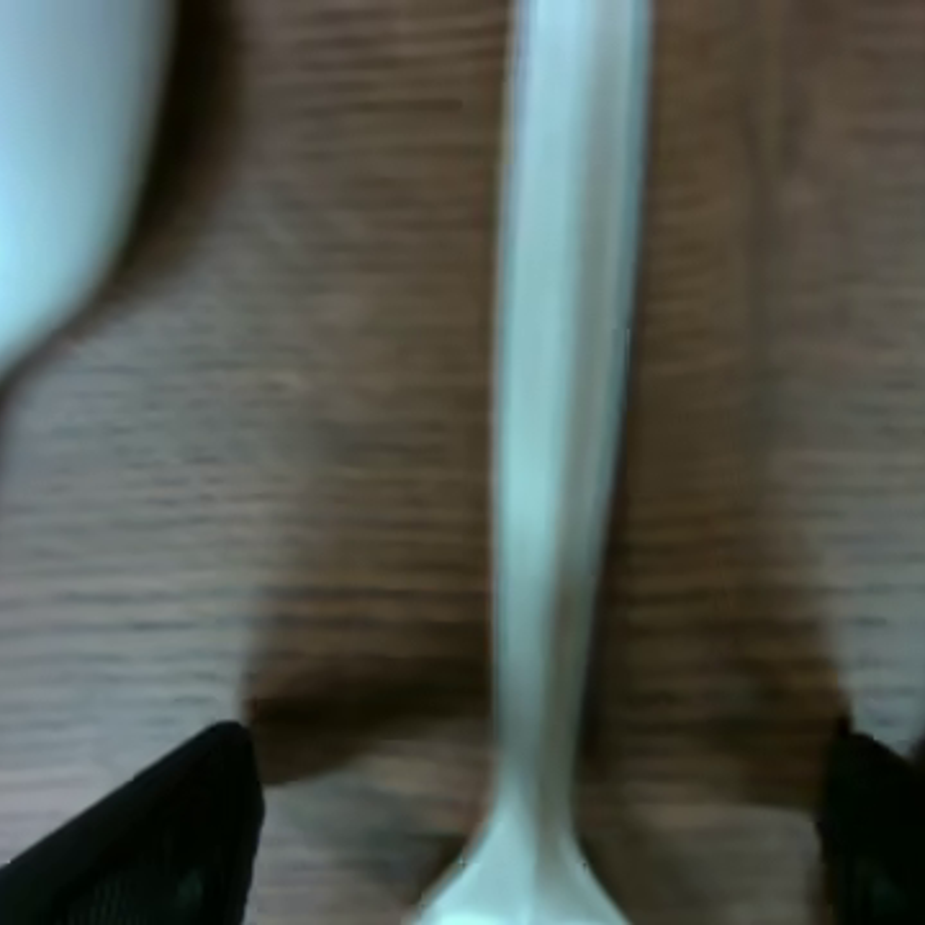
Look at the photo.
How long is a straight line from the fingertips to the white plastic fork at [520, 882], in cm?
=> 1.5 cm
